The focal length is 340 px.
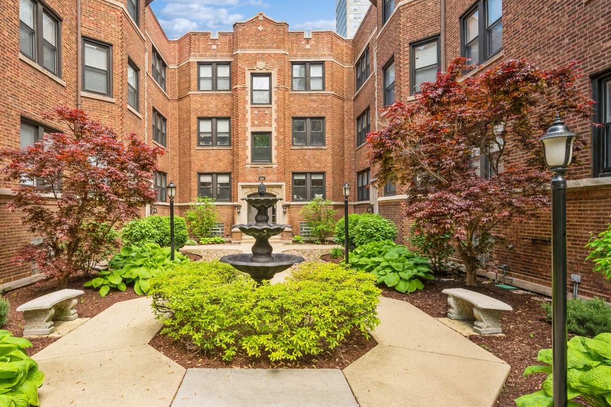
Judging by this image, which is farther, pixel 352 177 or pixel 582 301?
pixel 352 177

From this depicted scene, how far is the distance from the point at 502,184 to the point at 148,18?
15.6 metres

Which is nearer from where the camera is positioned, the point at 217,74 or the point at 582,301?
the point at 582,301

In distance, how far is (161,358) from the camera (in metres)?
3.58

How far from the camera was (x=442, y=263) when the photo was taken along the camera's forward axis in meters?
9.35

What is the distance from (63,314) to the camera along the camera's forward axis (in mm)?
4887

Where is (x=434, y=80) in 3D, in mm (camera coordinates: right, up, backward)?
(4024, 3922, -12078)

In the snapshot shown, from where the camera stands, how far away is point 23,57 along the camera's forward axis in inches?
293

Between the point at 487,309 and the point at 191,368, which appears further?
the point at 487,309

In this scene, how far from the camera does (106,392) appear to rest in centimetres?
282

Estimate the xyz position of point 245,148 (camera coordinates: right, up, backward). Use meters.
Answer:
(-3.24, 2.77, -17.62)

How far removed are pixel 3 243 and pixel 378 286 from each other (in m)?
8.27

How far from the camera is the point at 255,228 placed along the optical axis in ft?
17.9

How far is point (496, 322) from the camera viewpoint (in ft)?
16.8

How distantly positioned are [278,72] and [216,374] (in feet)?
56.3

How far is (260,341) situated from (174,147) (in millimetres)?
16292

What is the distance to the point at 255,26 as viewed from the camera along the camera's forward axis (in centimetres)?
1819

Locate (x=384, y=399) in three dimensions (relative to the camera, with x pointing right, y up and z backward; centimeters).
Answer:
(68, -175, -305)

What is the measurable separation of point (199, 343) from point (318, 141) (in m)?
16.1

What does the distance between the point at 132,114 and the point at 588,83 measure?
12765 millimetres

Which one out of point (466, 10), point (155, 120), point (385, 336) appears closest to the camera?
point (385, 336)

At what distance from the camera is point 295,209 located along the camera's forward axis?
18.0 metres

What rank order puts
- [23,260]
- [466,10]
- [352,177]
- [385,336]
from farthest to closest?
[352,177] → [466,10] → [23,260] → [385,336]
